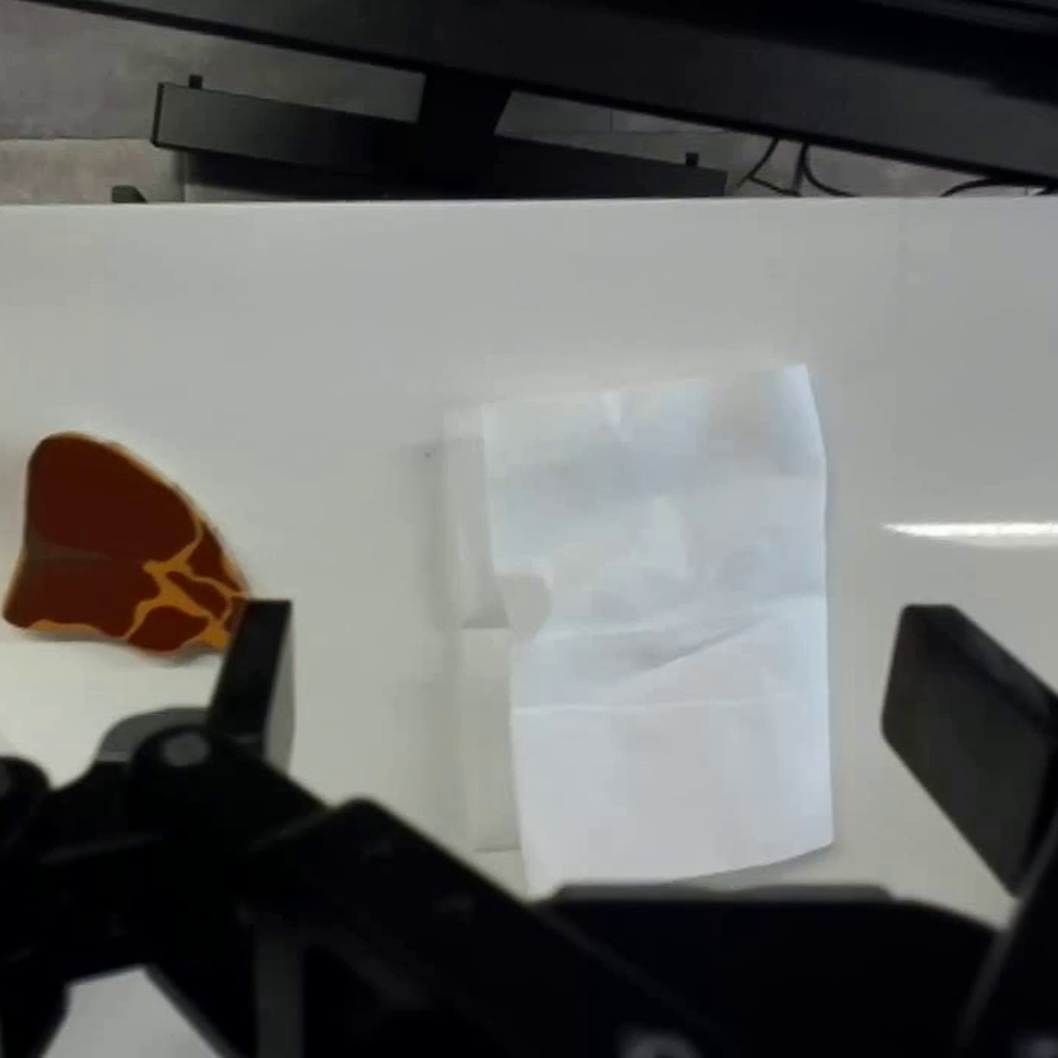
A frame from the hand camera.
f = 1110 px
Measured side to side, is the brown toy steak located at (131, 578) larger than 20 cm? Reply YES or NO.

NO

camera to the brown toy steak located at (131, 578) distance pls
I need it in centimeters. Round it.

36 cm

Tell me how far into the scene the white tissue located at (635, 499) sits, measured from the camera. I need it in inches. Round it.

15 in

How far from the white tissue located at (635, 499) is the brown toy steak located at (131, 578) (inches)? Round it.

7 in

